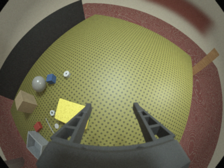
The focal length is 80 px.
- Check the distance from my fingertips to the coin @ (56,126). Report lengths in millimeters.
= 267
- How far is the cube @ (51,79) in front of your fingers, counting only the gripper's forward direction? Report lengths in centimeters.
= 16.3
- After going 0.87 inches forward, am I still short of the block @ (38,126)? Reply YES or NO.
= YES
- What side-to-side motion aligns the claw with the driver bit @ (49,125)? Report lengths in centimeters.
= left: 24.2
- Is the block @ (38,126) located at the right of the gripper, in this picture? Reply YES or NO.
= NO
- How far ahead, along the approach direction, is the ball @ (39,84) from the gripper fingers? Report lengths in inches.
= 4.9
